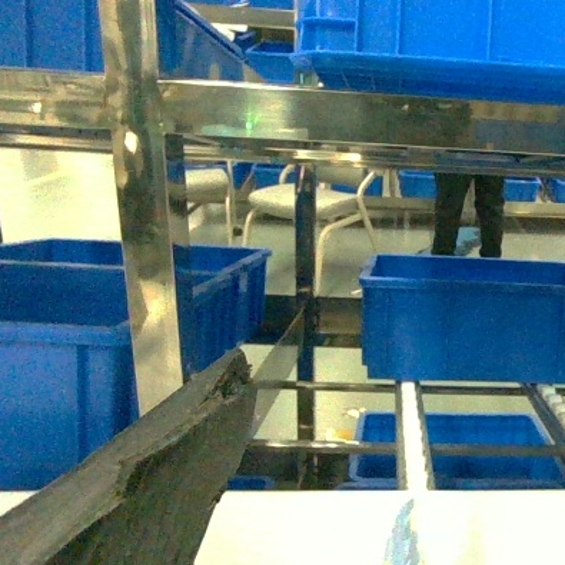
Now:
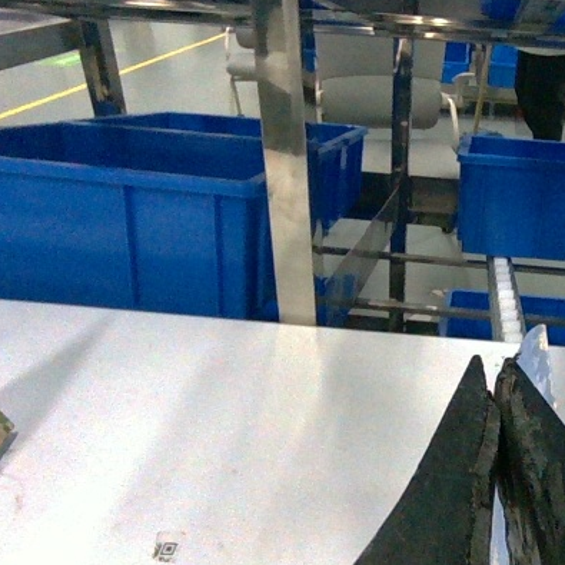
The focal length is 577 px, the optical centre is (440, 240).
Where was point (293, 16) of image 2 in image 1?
[160, 163]
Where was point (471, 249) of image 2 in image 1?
[378, 374]
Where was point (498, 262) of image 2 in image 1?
[405, 387]
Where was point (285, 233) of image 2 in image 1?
[152, 387]
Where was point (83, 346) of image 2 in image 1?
out of view
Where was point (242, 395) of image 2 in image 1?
out of view
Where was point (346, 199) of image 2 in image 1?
[246, 326]
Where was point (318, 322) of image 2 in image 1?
hidden
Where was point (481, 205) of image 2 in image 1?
[385, 328]
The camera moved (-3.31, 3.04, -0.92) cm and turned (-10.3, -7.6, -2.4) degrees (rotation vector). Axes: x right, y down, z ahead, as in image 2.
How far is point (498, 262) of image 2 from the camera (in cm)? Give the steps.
In image 1: (405, 387)
Lens distortion: small
Without the rotation = (405, 387) rotated by (10.3, 7.6, 2.4) degrees = (478, 280)
Shift in x = 478 − 498 = -20 px
Pixels from centre = 478 − 440 = 38 px
Depth = (focal length × move right − pixels from centre × move ahead) ÷ shift = (577 × (-3.31) − 38 × (-0.92)) ÷ (-20) = (-1909.87 − (-34.96)) ÷ (-20) = -1874.91 ÷ (-20) = 93.7 cm
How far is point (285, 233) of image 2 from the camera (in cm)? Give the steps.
In image 1: (152, 387)
Lens distortion: small
Without the rotation = (152, 387) rotated by (10.3, 7.6, 2.4) degrees = (245, 266)
Shift in x = 245 − 285 = -40 px
Pixels from centre = 245 − 440 = -195 px
Depth = (focal length × move right − pixels from centre × move ahead) ÷ shift = (577 × (-3.31) − (-195) × (-0.92)) ÷ (-40) = (-1909.87 − 179.4) ÷ (-40) = -2089.27 ÷ (-40) = 52.2 cm
